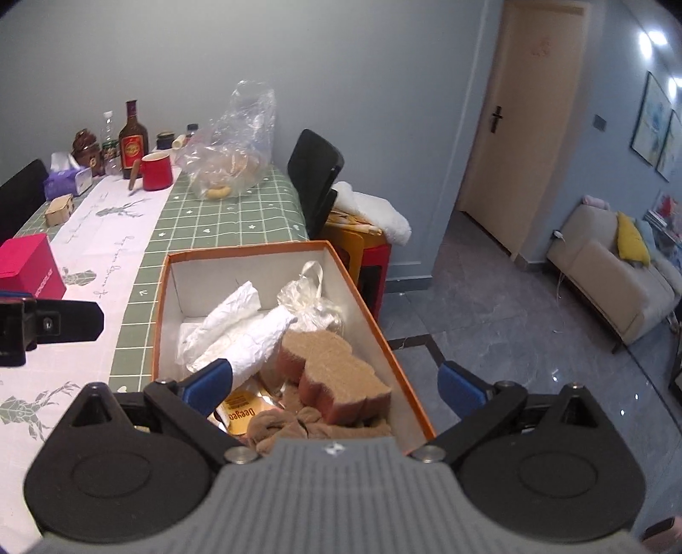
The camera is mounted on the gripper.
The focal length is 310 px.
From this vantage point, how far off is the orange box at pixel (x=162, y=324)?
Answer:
Roughly 28.6 cm
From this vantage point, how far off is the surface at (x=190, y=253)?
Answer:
Roughly 36.2 cm
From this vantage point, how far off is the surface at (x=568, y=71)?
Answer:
Roughly 131.3 cm
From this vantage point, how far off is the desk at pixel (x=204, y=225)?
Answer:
Roughly 62.7 cm
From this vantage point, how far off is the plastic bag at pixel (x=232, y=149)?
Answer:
Roughly 68.3 cm
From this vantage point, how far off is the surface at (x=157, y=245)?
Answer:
Roughly 55.3 cm
